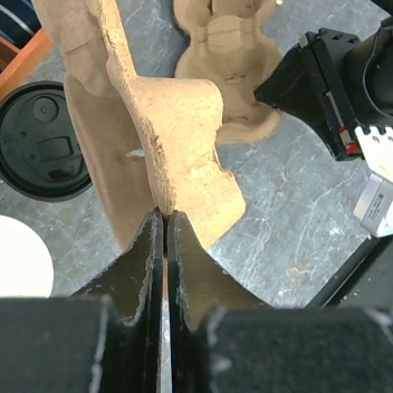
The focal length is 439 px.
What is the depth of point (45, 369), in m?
0.03
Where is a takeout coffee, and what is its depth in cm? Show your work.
Pixel: (40, 136)
Endpoints: (16, 89), (50, 201)
Apparent size = sqrt((50 - 16)^2 + (201 - 89)^2) = 117 px
True size: about 8.5 cm
Depth = focal length * true size / apparent size = 439 * 8.5 / 117 = 31.9 cm
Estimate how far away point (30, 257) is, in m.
0.31
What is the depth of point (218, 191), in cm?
17.2
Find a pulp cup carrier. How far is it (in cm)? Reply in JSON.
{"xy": [104, 31], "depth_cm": 14.2}
